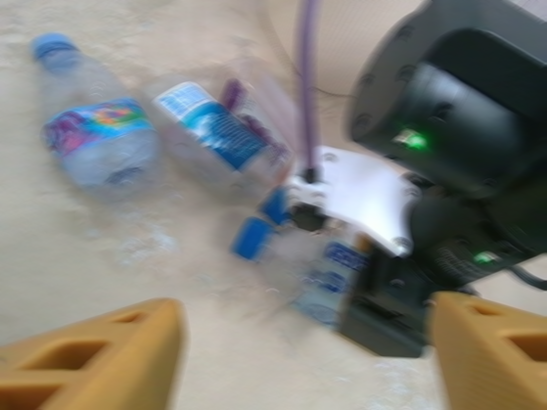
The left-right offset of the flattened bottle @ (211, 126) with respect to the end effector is 0.075 m left.
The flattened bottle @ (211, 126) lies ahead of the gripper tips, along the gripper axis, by 0.226 m.
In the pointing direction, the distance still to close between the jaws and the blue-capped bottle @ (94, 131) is 0.186 m.
